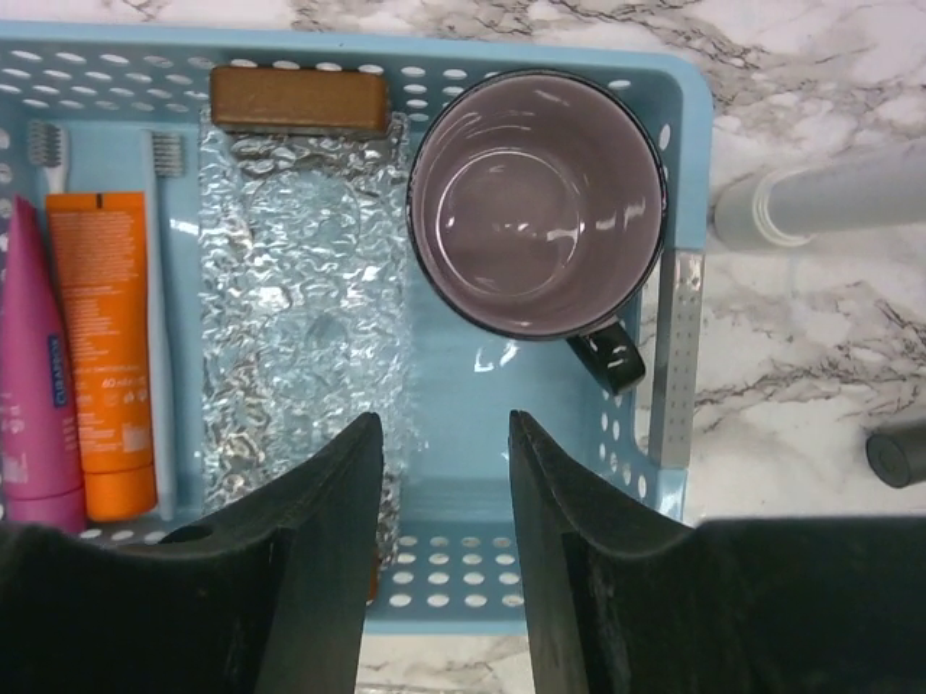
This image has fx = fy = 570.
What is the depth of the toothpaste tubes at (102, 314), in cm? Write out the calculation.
Actual size ≈ 15.0 cm
Opposite edges: (95, 193), (114, 521)
Size in the image = √((114 − 95)² + (521 − 193)²) = 329 px
Distance = focal length × actual size / size in the image = 570 × 15.0 / 329 = 26.0 cm
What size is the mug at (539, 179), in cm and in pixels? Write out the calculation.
Actual size ≈ 8.9 cm
Opposite edges: (518, 338), (554, 70)
Size in the image = √((554 − 518)² + (338 − 70)²) = 270 px
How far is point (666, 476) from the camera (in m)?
0.207
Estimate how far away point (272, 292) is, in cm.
20.5
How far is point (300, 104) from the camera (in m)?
0.188
